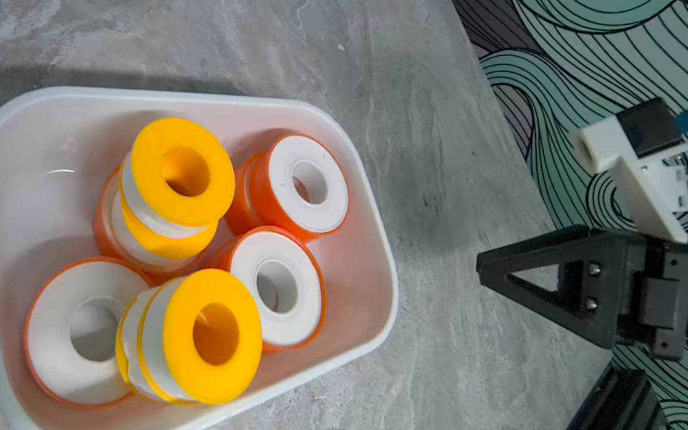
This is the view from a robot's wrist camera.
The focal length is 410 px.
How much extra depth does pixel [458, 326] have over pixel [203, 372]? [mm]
My estimate is 261 mm.

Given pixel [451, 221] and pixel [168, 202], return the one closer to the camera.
It's pixel [168, 202].

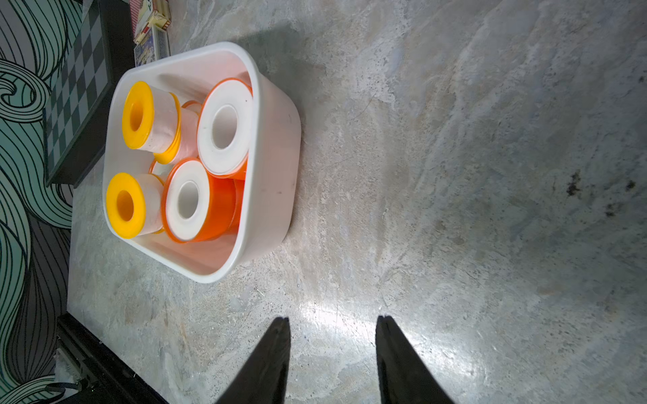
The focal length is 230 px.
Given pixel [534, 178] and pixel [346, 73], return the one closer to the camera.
It's pixel [534, 178].

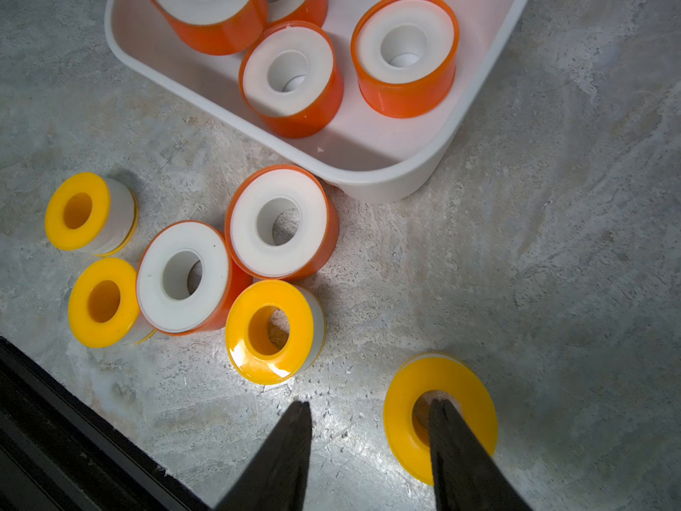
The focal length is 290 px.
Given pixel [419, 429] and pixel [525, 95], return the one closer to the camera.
It's pixel [419, 429].

